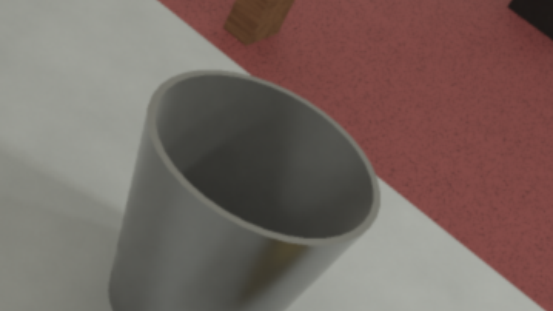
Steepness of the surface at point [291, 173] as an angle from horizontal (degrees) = 81
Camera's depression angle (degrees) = 34
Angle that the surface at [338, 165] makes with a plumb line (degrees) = 9
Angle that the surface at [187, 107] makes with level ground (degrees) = 81
